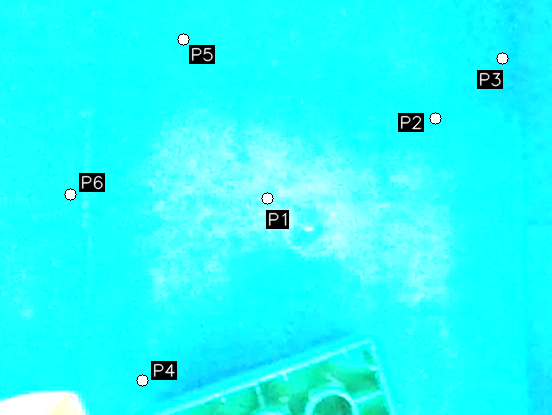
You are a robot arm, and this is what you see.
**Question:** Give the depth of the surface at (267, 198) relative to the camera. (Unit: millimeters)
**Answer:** About 214 mm from the camera.

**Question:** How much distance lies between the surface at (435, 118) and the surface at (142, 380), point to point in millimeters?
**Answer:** About 113 mm, straight-line.

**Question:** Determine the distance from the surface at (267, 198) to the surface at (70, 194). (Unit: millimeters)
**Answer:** Straight line: 53 mm.

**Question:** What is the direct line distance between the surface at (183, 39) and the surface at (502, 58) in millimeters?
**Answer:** About 97 mm, straight-line.

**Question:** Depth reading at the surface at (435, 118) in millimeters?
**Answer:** 216 mm, roughly.

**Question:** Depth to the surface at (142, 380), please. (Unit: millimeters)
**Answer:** Roughly 210 mm from the viewpoint.

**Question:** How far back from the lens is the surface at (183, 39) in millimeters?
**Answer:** It's roughly 218 mm from the lens.

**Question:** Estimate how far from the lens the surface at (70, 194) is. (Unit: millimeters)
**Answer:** I'd estimate 199 mm.

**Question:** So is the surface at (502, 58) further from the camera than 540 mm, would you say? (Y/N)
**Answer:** N

